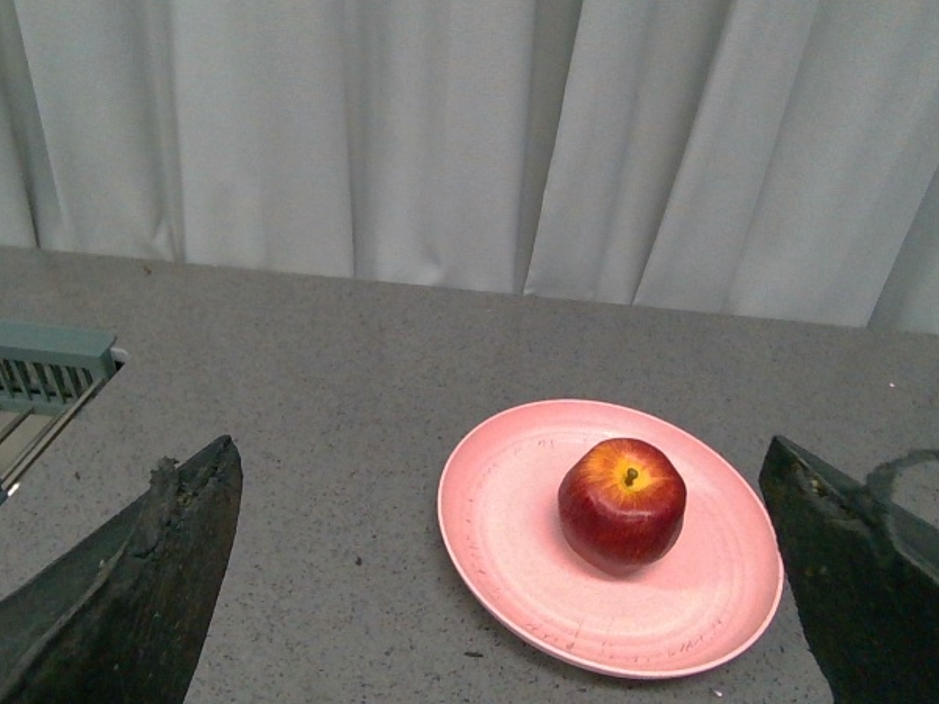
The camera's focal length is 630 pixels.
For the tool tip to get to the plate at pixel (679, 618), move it 0.141 metres to the right, 0.274 metres down and 0.168 metres forward.
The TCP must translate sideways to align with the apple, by 0.101 metres to the right.
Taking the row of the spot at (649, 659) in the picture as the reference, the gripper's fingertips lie above it.
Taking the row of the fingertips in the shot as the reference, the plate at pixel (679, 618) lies below it.
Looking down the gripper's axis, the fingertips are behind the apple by 0.200 metres.
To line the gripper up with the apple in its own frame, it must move 0.203 metres down.
